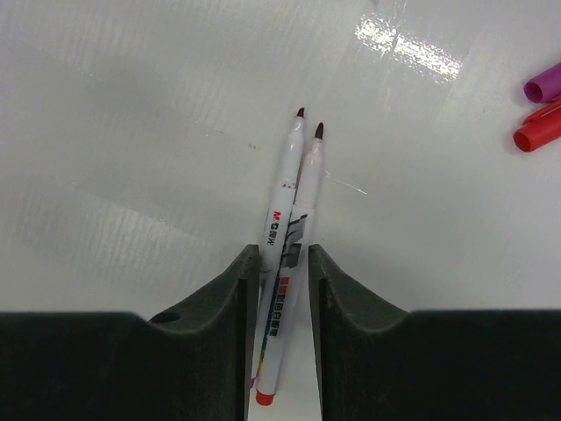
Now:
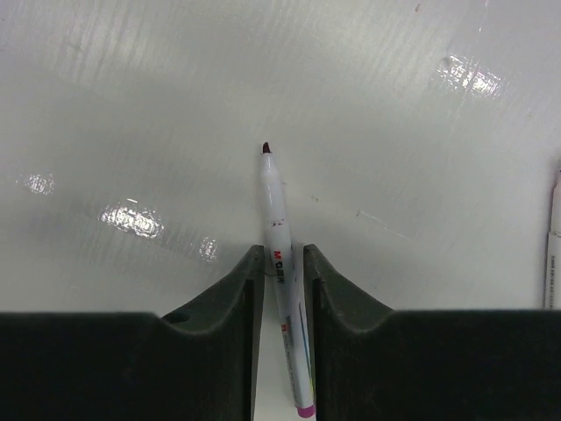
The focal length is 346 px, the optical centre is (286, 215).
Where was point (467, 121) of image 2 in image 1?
[392, 83]
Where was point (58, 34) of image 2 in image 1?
out of view
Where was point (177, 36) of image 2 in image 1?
out of view
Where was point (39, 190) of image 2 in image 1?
out of view
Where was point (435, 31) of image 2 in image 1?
out of view
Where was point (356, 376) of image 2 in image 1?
on the gripper
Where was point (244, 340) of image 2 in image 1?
on the gripper
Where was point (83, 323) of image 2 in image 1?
on the gripper
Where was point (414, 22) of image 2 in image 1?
out of view
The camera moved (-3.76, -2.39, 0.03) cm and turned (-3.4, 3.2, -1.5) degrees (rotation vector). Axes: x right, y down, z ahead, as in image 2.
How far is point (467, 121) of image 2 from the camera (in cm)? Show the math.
In image 1: (392, 83)
Lens distortion: small
Corrected for the turn = (392, 83) rotated by (3.4, -3.2, 1.5) degrees = (377, 64)
Shift in x = 377 − 467 = -90 px
Pixels from centre = 377 − 286 = 91 px
Depth = (focal length × move right − pixels from centre × move ahead) ÷ shift = (346 × (-3.76) − 91 × 0.03) ÷ (-90) = (-1300.96 − 2.73) ÷ (-90) = -1303.69 ÷ (-90) = 14.5 cm
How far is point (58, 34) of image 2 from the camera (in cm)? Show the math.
In image 1: out of view, so can't triangulate
Depth by eye ≈ 12.4 cm
